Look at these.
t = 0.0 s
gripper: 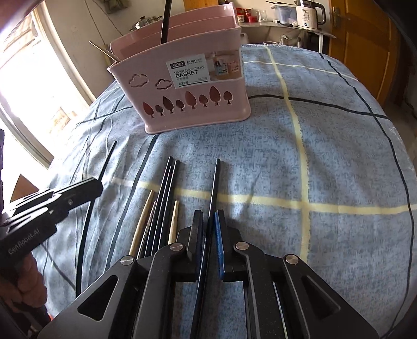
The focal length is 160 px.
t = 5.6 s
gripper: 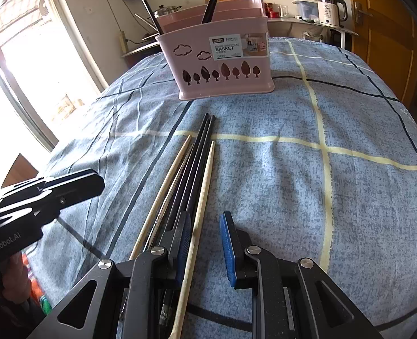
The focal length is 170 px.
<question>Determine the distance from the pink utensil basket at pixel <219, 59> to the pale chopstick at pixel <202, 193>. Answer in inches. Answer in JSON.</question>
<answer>{"estimate_in": 6.8}</answer>
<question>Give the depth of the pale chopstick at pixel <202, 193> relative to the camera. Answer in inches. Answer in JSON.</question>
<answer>{"estimate_in": 5.6}</answer>
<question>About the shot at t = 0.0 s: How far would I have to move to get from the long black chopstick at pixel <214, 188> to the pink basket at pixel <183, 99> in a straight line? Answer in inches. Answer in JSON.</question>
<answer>{"estimate_in": 4.2}</answer>
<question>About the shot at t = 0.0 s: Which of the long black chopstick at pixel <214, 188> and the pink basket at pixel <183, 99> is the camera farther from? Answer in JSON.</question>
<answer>{"estimate": "pink basket"}</answer>
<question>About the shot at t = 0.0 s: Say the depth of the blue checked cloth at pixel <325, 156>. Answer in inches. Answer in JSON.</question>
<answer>{"estimate_in": 5.0}</answer>
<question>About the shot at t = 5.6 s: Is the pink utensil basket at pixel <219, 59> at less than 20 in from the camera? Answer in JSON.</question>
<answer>{"estimate": true}</answer>
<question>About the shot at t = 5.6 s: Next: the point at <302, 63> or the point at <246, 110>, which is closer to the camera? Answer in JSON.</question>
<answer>{"estimate": "point at <246, 110>"}</answer>
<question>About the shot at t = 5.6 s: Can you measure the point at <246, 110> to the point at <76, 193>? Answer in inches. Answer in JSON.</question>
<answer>{"estimate_in": 7.7}</answer>
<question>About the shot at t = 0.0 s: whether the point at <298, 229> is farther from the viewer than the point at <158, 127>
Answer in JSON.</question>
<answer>{"estimate": false}</answer>
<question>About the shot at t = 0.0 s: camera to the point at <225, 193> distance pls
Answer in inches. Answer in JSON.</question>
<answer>{"estimate_in": 5.4}</answer>
